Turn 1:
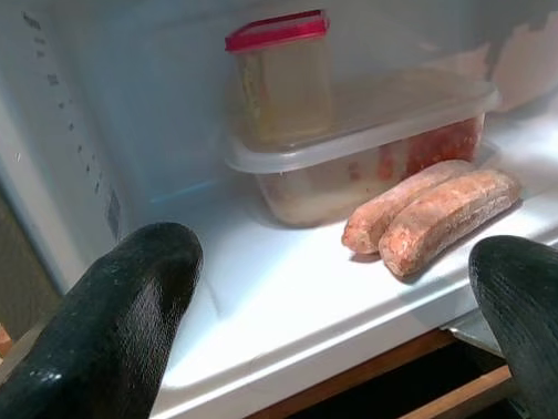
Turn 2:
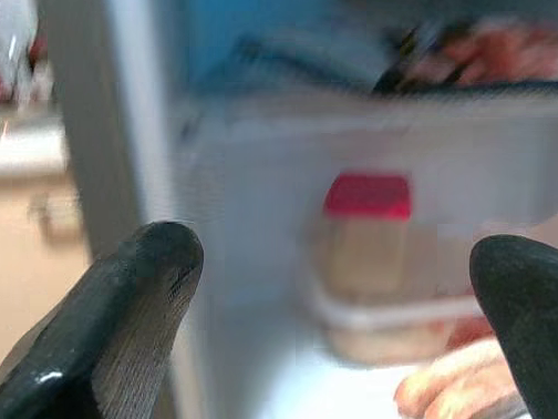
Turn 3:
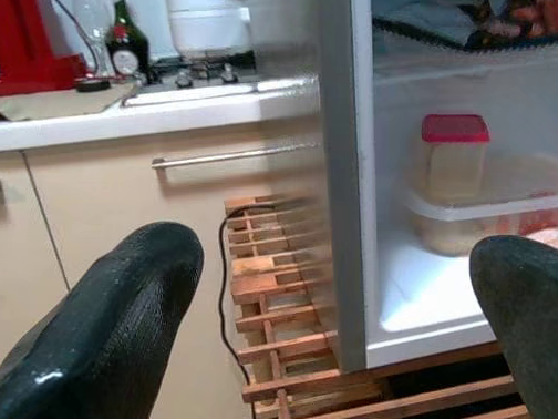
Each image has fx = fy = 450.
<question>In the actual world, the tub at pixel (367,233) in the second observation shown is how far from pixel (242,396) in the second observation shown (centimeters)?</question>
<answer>Approx. 14.9 centimetres.</answer>
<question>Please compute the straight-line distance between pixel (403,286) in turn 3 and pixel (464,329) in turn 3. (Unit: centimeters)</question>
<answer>Approx. 6.9 centimetres.</answer>
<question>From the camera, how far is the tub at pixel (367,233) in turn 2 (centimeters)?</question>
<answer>Approx. 32.2 centimetres.</answer>
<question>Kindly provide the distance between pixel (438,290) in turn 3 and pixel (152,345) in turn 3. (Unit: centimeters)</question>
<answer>Approx. 38.5 centimetres.</answer>
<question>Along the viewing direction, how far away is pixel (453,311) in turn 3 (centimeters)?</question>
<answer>Approx. 39.0 centimetres.</answer>
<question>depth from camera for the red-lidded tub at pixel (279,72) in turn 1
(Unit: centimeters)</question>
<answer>Approx. 27.0 centimetres.</answer>
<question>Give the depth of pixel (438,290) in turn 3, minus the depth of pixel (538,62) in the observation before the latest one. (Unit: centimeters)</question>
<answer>14.9 centimetres.</answer>
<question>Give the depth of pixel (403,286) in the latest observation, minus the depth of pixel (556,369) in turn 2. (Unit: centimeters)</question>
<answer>35.8 centimetres.</answer>
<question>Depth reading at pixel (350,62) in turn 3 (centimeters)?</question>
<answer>Approx. 27.2 centimetres.</answer>
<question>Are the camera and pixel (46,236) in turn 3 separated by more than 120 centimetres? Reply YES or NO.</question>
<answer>NO.</answer>
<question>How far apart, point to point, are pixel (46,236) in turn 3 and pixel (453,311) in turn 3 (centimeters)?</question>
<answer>Approx. 63.9 centimetres.</answer>
